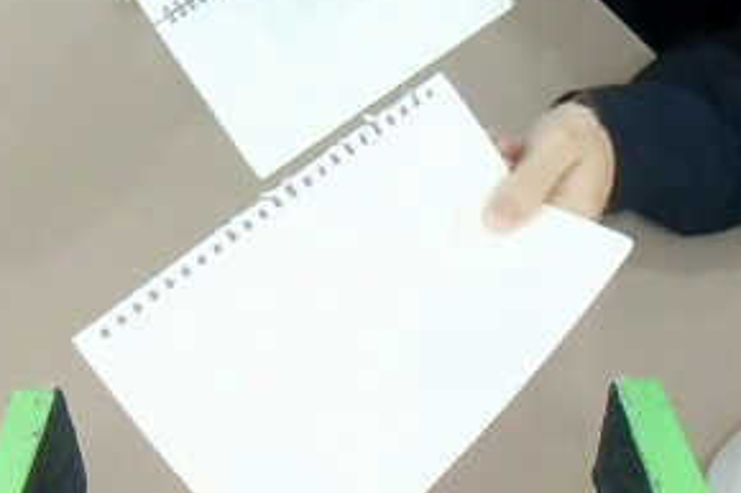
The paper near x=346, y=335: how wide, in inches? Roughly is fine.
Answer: 11 in
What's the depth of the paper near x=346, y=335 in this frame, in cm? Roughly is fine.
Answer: 58 cm
